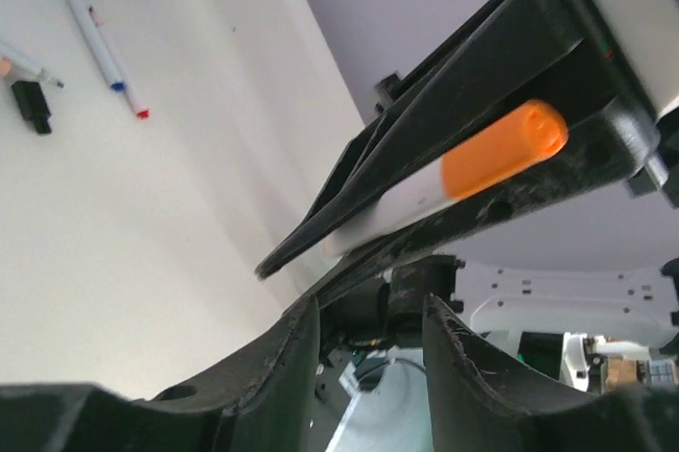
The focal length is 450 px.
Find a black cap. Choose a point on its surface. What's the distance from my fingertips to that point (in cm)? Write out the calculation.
Where the fingertips would meet: at (370, 304), depth: about 14.9 cm
Black cap: at (26, 88), depth: about 28.3 cm
Forward = object depth - fingertip depth = 28.3 - 14.9 = 13.4 cm
Right of the fingertips: about -22.0 cm
Down from the fingertips: about -12.1 cm
Distance = sqrt(forward^2 + right^2 + down^2) = sqrt(13.4^2 + (-22.0)^2 + (-12.1)^2) = 28.5 cm
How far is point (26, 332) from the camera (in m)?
0.267
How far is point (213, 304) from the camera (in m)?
0.382
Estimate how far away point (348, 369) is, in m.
0.513
